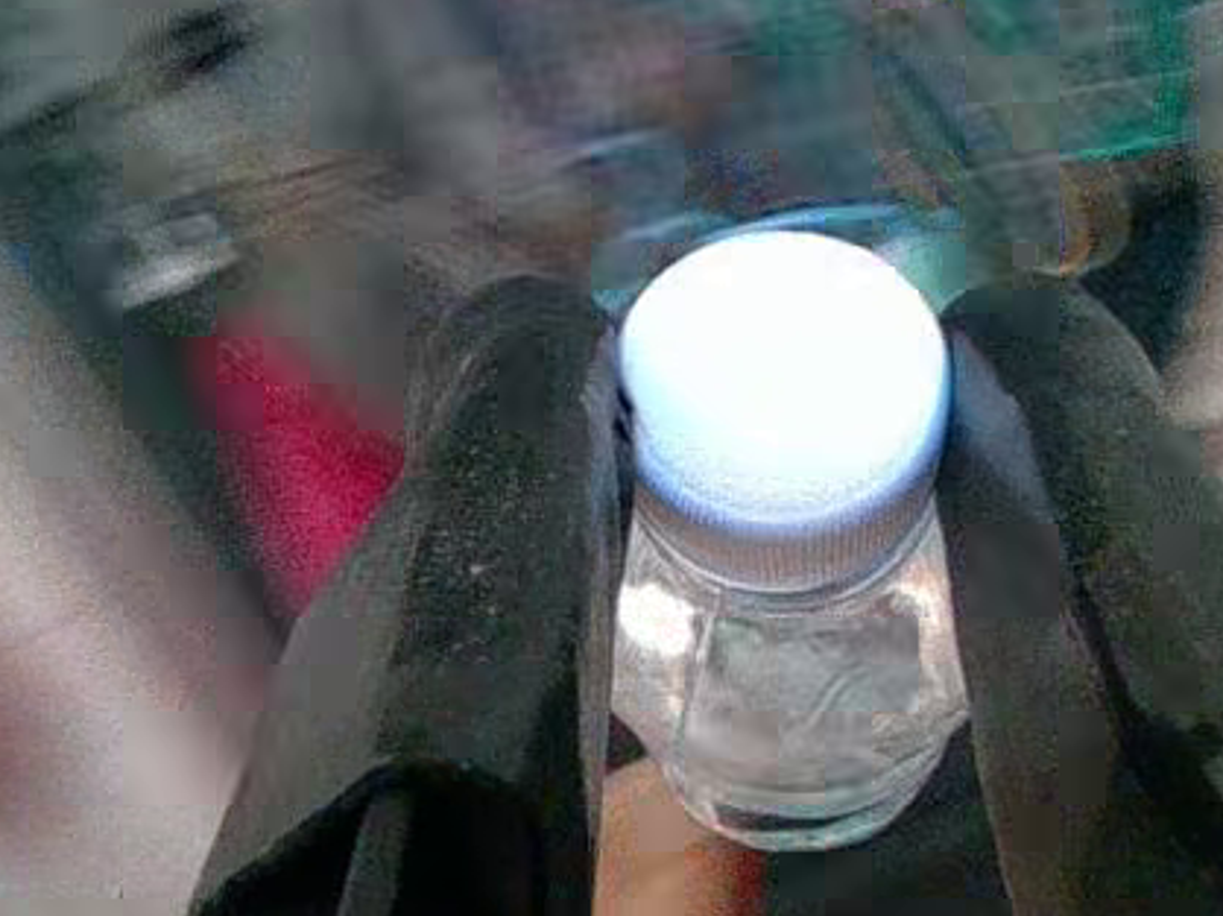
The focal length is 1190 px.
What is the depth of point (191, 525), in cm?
76.9
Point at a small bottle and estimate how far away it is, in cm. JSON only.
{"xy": [785, 657], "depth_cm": 10.9}
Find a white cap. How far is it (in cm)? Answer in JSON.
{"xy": [785, 378], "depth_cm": 9.2}
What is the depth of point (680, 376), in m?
0.093
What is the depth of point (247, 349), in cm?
73.9
